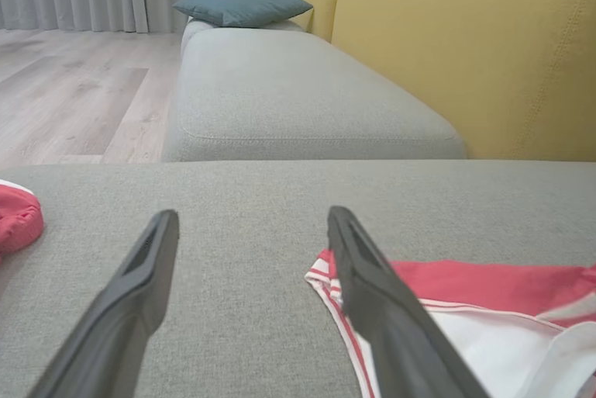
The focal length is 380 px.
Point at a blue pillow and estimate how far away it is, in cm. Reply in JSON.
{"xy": [246, 6], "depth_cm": 160.9}
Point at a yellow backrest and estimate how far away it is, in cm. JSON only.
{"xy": [539, 33], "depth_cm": 59.6}
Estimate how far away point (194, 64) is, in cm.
101.7
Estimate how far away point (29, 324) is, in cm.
24.6
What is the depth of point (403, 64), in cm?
100.4
